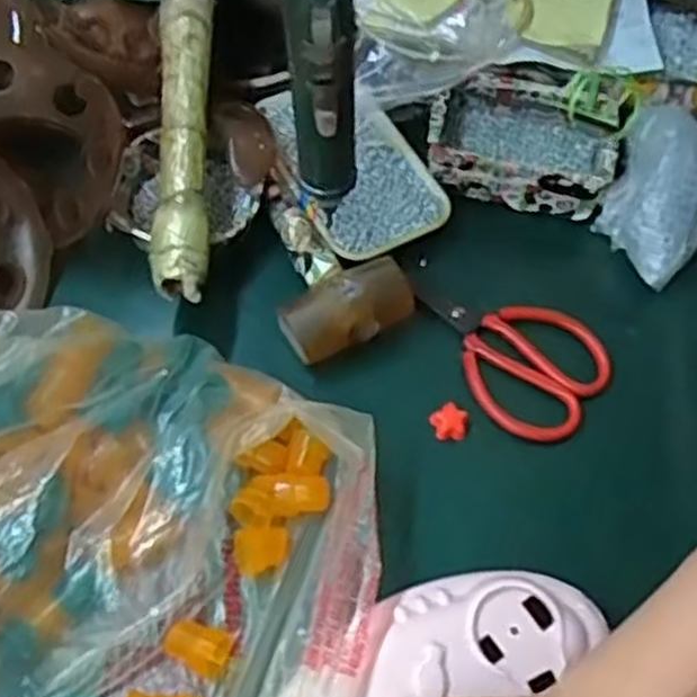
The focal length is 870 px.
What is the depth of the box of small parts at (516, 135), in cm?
72.3
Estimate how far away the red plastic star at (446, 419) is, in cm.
61.5
